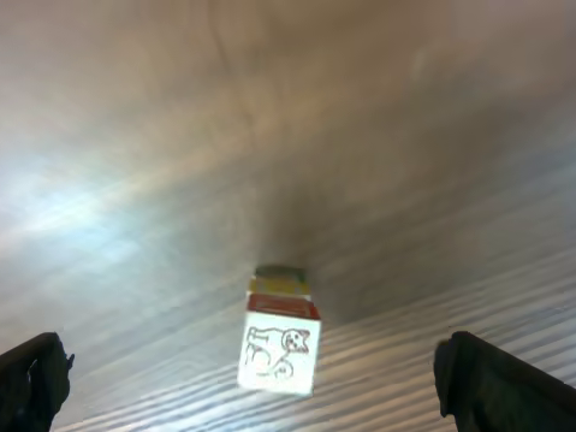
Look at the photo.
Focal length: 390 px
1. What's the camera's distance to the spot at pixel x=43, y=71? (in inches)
Close to 9.1 in.
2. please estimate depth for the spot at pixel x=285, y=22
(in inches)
9.2 in from the camera.
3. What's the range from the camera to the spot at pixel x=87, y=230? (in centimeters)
Estimated at 23.7 cm.
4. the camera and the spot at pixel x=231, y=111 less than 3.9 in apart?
No.
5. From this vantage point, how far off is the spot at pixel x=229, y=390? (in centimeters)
24.4 cm from the camera.
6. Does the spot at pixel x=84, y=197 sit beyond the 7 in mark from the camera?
Yes.
